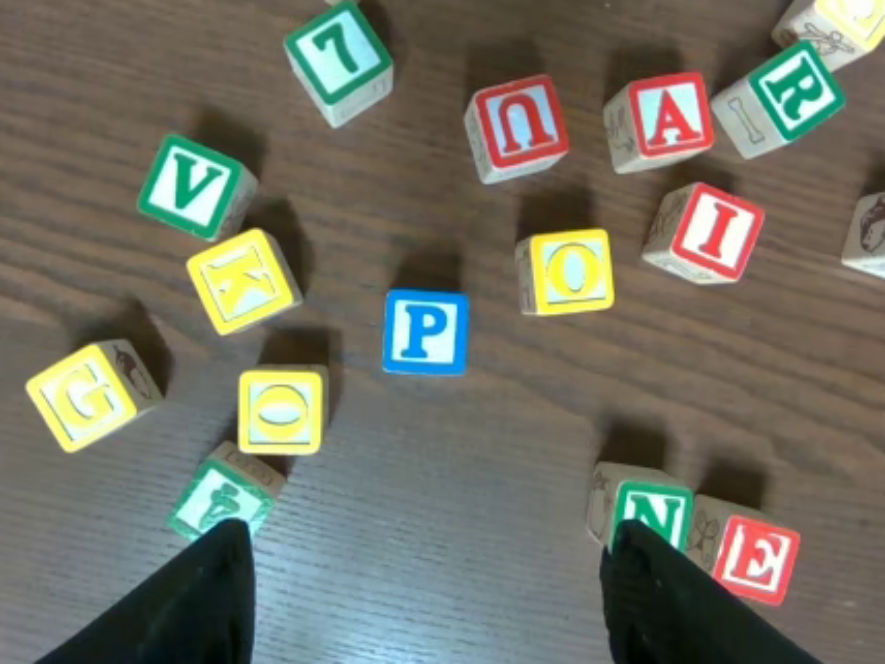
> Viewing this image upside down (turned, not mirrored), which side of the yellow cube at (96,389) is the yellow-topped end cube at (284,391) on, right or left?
left
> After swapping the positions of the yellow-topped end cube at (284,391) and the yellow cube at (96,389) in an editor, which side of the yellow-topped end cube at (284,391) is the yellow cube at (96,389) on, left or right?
right
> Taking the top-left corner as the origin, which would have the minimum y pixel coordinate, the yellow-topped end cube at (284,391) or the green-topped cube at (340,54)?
the green-topped cube
